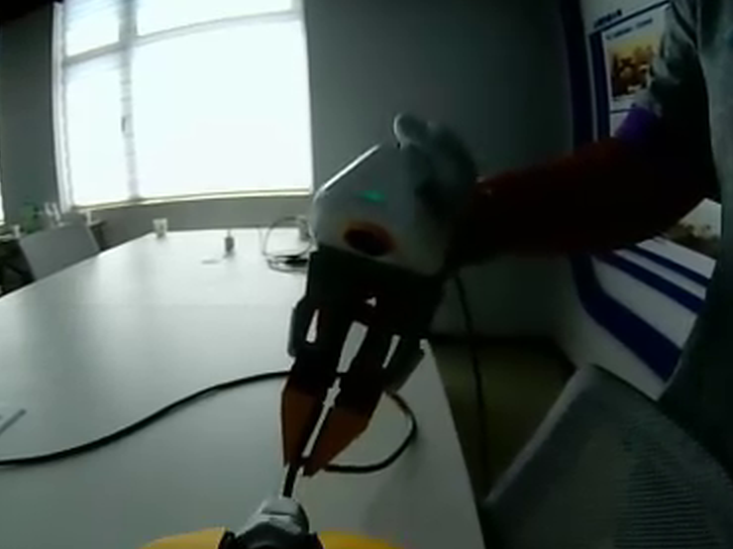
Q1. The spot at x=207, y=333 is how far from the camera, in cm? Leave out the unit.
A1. 71

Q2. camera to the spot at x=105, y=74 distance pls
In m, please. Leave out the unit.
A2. 2.27

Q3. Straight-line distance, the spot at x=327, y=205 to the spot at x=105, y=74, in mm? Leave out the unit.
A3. 3014

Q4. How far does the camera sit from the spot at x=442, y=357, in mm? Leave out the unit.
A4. 2470

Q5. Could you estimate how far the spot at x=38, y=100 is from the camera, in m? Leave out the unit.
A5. 2.27

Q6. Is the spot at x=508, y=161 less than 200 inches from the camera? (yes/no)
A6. Yes

